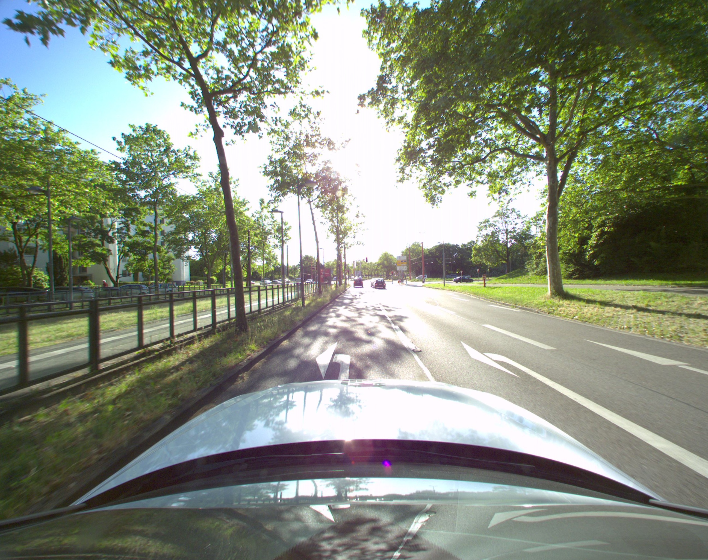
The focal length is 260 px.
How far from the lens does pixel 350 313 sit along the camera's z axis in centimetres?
1170

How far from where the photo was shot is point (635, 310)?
9.06 metres

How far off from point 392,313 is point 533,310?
613 cm

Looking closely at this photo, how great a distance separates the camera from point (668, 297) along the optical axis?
10.0 meters

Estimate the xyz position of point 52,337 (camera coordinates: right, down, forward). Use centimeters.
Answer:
(-834, 160, 722)

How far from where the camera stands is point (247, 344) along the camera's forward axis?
5.18 meters

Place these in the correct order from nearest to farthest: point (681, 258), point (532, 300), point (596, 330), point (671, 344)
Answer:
point (671, 344)
point (596, 330)
point (532, 300)
point (681, 258)

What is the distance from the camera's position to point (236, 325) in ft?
22.4

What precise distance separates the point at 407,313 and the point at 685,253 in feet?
67.7

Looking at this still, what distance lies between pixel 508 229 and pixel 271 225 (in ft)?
117

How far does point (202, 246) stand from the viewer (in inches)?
1558

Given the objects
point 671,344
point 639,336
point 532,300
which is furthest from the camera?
point 532,300

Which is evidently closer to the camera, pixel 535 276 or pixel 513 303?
pixel 513 303

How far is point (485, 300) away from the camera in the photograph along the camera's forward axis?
1738 cm

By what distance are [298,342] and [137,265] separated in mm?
41121

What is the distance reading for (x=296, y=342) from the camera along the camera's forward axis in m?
6.38

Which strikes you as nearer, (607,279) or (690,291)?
(690,291)

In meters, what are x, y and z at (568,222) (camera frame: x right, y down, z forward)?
(14.63, -3.82, 18.55)

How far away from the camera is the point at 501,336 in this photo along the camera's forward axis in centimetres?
693

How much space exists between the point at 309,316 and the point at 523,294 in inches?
524

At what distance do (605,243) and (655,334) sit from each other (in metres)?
19.6

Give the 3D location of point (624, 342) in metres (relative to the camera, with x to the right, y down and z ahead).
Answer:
(6.16, 1.45, 6.14)
